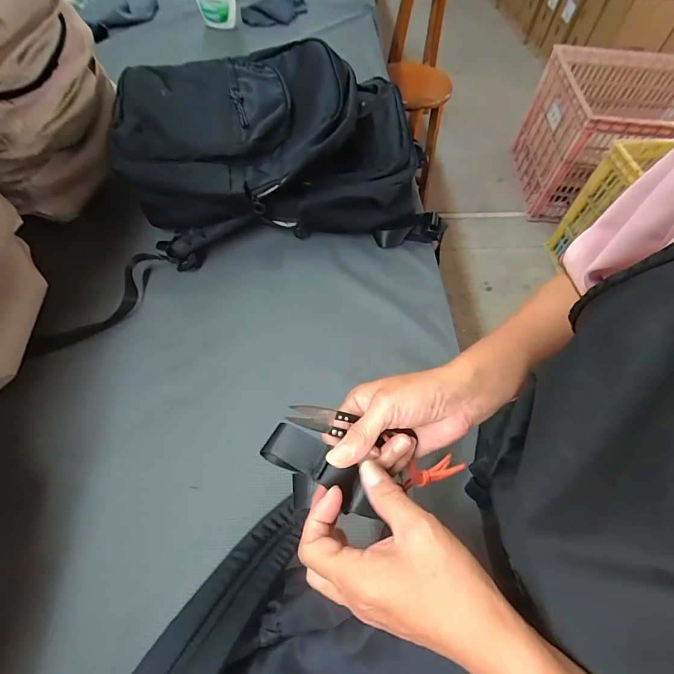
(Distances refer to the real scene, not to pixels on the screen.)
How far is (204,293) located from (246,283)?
0.061 metres

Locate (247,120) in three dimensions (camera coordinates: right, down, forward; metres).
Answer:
(-0.135, -0.327, 0.546)

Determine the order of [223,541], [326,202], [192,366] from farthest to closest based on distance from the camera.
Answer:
[326,202]
[192,366]
[223,541]

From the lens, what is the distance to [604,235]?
27.7 centimetres

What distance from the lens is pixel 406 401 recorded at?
9.60 inches

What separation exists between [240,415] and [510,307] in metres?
1.420

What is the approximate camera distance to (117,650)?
310 mm

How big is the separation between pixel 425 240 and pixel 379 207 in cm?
10.7

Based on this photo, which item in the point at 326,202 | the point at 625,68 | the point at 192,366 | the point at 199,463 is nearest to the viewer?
the point at 199,463

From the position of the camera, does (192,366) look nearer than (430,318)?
Yes

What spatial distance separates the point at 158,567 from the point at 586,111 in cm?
191.1

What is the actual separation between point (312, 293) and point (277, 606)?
37.1 cm

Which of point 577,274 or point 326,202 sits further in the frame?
point 326,202

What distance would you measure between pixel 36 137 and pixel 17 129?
21 millimetres

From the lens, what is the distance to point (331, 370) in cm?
48.7

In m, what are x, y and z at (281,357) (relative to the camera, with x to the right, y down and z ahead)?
(-0.074, 0.028, 0.481)

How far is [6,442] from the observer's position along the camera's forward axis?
38.9cm

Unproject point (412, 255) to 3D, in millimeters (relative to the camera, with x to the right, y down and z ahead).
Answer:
(120, -130, 573)

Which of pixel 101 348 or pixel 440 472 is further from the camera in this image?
pixel 101 348

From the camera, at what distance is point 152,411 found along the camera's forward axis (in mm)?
426

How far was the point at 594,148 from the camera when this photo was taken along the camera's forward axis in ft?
4.846

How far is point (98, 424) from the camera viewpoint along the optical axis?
412mm

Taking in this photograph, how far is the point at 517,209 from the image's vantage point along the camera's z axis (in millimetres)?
1865
